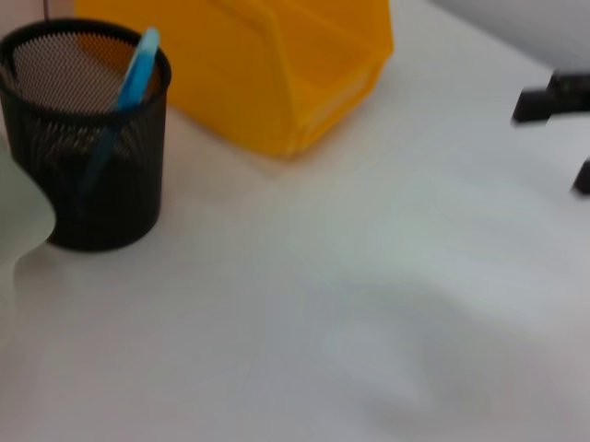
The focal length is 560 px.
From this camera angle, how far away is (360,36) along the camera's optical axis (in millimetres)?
441

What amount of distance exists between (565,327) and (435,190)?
0.13 metres

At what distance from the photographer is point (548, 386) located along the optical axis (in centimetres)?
33.6

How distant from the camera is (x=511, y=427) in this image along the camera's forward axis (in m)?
0.31

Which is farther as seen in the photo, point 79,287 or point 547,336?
point 547,336

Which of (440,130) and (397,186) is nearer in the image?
(397,186)

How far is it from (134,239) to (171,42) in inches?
5.59

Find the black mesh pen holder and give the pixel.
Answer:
(88, 148)

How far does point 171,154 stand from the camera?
1.307ft

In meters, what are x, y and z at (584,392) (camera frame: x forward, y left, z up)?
(0.338, -0.177, -0.102)

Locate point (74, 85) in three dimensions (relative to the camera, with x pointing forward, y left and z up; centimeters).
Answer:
(31.7, 12.0, 7.7)

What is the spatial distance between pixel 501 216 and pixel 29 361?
1.093ft

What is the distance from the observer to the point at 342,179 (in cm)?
42.0

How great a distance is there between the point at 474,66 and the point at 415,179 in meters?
0.21

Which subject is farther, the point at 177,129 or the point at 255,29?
the point at 177,129

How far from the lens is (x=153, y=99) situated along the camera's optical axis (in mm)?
272

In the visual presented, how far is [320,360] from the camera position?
1.031ft

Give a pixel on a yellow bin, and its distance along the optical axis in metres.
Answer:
[268, 64], 0.345 metres

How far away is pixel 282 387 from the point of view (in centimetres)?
29.9
